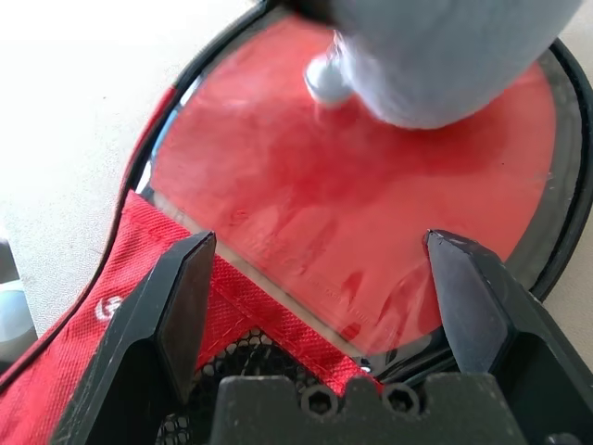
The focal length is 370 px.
Q1. In terms of distance from the camera, by what margin does the surface at (203, 189) exceed the surface at (517, 411)? Tell me briefly.
A1. 0.077 m.

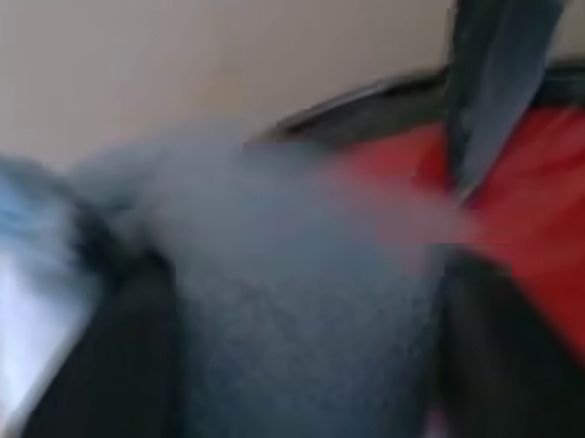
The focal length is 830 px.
Q2. In terms of distance from the camera, by what margin does the surface at (370, 103) exceed the surface at (349, 321)? Tell me briefly.
A2. 0.119 m.

